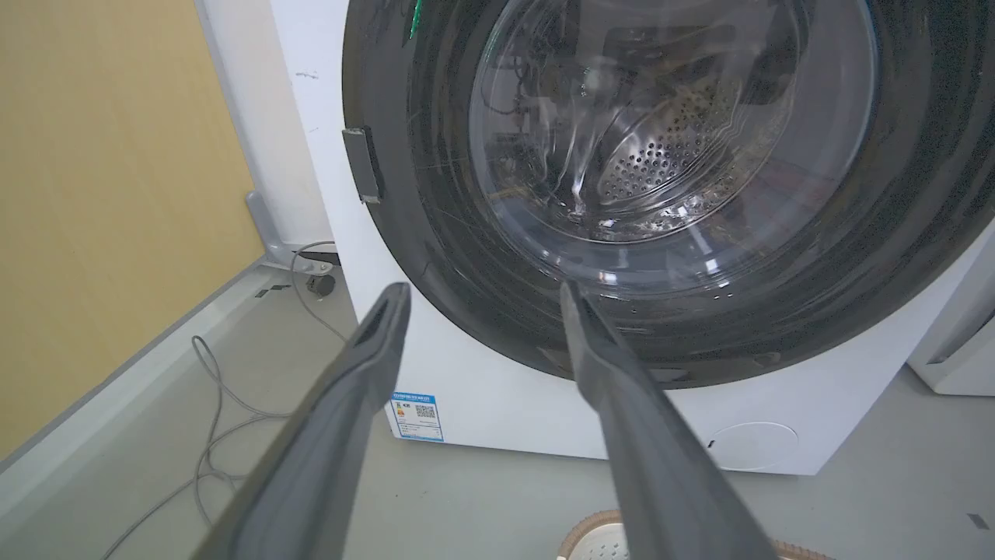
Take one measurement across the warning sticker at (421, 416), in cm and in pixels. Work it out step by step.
Physical span ~ 6.7 cm
Endpoints: (394, 415), (439, 418)
Span in the image = sqrt((439 - 394)**2 + (418 - 415)**2) = 45 px
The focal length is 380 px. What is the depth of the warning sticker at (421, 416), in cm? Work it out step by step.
Depth = focal length * physical span / span in the image = 380 * 6.7 / 45 = 56.6 cm
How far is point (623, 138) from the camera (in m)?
0.34
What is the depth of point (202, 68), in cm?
78.6
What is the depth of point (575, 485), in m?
0.53
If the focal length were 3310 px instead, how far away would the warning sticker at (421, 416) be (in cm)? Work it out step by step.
Depth = focal length * physical span / span in the image = 3310 * 6.7 / 45 = 492.8 cm
